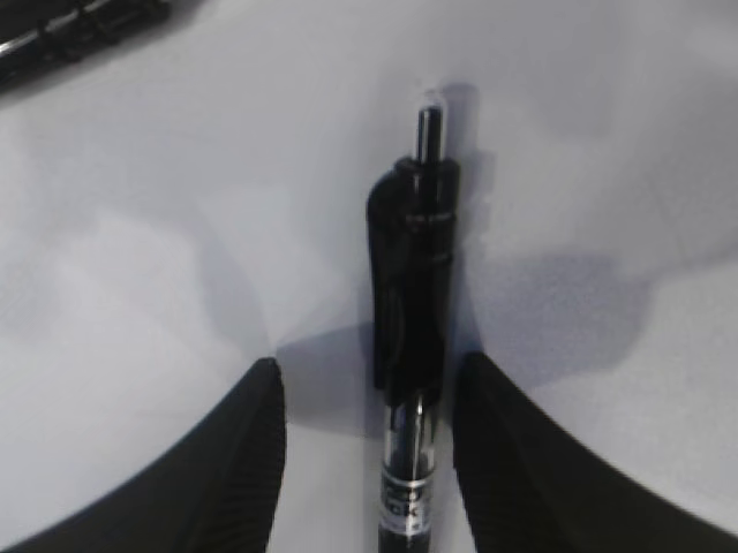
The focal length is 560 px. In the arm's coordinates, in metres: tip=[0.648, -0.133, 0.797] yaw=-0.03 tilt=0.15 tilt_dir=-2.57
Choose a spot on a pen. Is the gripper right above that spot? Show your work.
Pen: at (411, 206)
Going straight down, the gripper lands at: (365, 373)
Error right in the picture ≈ 0.009 m
Error up in the picture ≈ 0.042 m
Picture right, in the arm's axes = (cos(yaw), sin(yaw)) = (cos(-0.03), sin(-0.03)) = (1.000, -0.030)
Picture up, in the arm's axes = (-sin(yaw), cos(yaw)) = (0.030, 1.000)
Move = error right · picture right + error up · picture up = 0.009 · (1.000, -0.030) + 0.042 · (0.030, 1.000) = (0.010, 0.042) m
New position = tip + move = (0.648, -0.133) + (0.010, 0.042) = (0.658, -0.091) m
Length of the move = √(0.010² + 0.042²) = 0.043 m
Lined up (within 0.02 m)? 0.043 ≥ 0.02, so no
